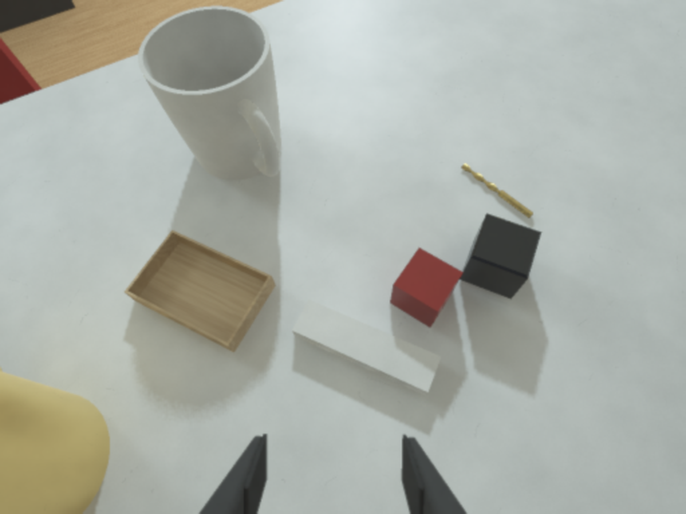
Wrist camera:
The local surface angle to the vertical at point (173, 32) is 2 deg.
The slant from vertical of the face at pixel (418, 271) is 90 deg.
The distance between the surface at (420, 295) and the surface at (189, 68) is 22 cm.
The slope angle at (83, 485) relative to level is 90 deg.
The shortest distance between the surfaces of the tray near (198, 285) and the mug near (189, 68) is 5 cm.
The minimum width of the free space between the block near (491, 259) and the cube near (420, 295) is 1 cm.
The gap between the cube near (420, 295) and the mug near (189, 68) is 10 cm.
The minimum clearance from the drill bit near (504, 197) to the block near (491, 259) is 3 cm.
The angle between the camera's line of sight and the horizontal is 63 deg.
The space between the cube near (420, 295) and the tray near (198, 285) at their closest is 7 cm.
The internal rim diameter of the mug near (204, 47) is 7 cm.
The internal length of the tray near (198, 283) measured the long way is 7 cm.
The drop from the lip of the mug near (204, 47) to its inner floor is 8 cm.
